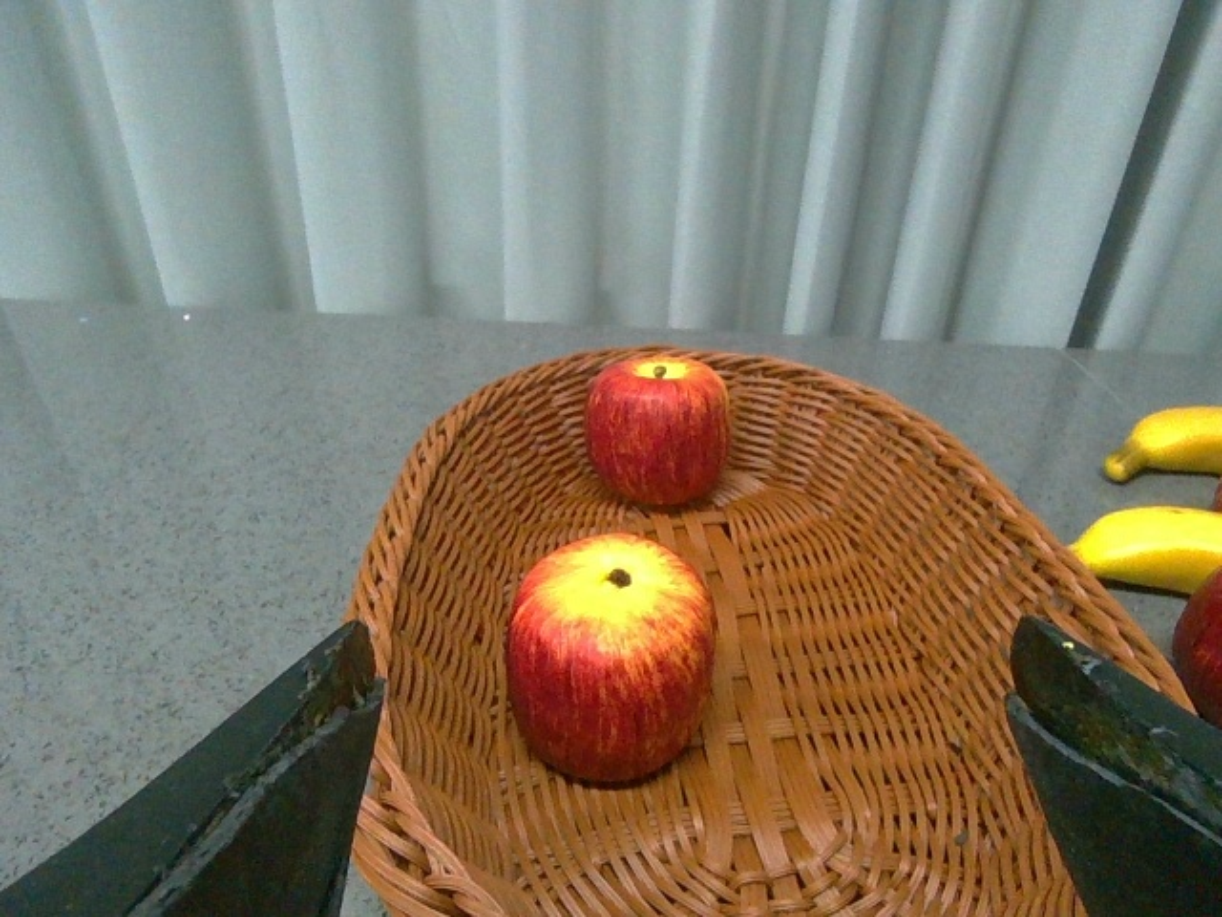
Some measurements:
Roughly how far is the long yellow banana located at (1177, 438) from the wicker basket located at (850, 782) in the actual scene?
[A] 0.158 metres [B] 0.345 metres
[B] 0.345 metres
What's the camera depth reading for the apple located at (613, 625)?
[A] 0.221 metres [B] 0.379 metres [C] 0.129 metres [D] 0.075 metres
[A] 0.221 metres
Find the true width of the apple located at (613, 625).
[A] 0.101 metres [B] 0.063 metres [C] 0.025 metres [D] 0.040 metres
[B] 0.063 metres
